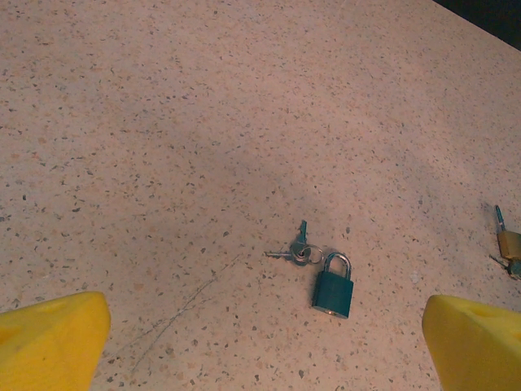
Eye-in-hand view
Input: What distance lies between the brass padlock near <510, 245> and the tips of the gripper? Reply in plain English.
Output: Approximately 28.9 centimetres.
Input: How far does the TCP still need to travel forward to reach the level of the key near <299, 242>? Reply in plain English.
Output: Approx. 11.6 centimetres.
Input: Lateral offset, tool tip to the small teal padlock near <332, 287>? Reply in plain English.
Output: Roughly 4.5 centimetres to the right.
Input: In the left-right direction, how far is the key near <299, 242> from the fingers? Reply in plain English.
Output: Approximately 2.4 centimetres to the right.
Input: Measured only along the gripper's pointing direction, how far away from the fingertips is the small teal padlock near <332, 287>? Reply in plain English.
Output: 9.2 centimetres from the fingertips.
